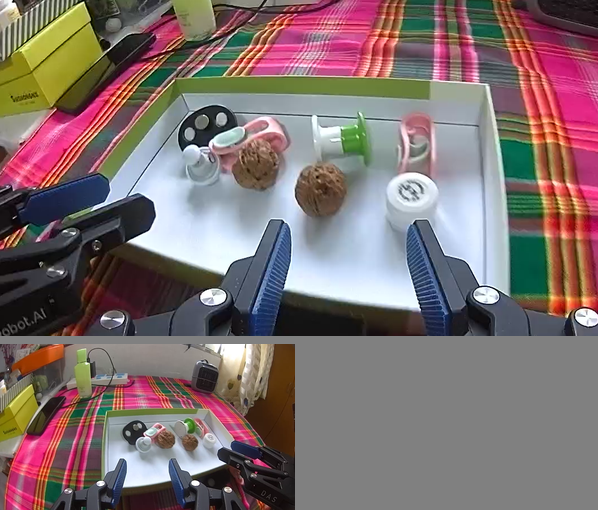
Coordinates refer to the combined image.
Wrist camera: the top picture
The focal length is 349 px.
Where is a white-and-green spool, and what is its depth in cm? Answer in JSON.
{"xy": [343, 138], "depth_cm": 20.1}
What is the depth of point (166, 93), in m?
0.251
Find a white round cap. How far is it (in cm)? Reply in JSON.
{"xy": [411, 195], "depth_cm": 17.2}
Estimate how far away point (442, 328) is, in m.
0.071
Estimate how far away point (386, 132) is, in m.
0.233
